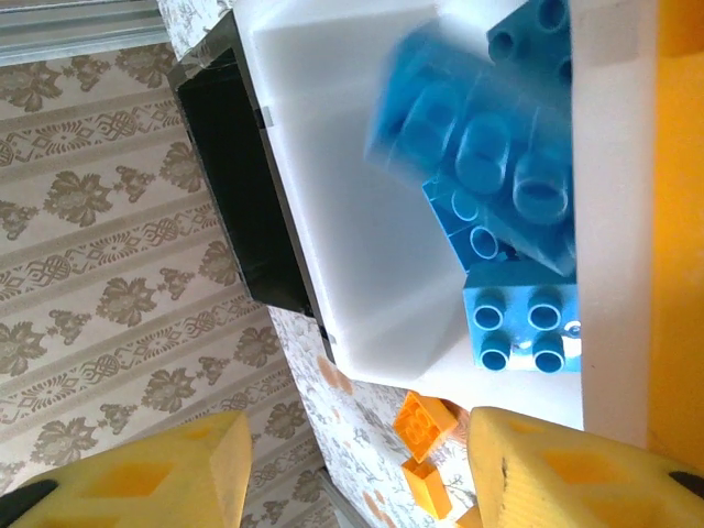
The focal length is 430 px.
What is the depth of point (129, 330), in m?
0.57
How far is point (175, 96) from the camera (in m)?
0.23
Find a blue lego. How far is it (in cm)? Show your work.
Pixel: (521, 307)
Edge pixels: (522, 261), (522, 369)
Apparent size = 369 - 261 = 108 px
True size ≈ 3.6 cm
Distance from the camera = focal length * true size / apparent size = 430 * 3.6 / 108 = 14.3 cm
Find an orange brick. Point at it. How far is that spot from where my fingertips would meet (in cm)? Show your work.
Where the fingertips would meet: pixel (360, 427), depth ≈ 9.3 cm
Orange brick: pixel (424, 424), depth ≈ 27.3 cm
Forward = object depth - fingertip depth = 27.3 - 9.3 = 18.0 cm
Right of the fingertips ≈ 4.3 cm
Down from the fingertips ≈ 6.7 cm
Distance = sqrt(forward^2 + right^2 + down^2) = sqrt(18.0^2 + 4.3^2 + 6.7^2) = 19.7 cm
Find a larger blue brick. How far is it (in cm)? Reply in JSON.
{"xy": [455, 118], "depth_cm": 11.4}
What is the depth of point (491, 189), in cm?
11.2
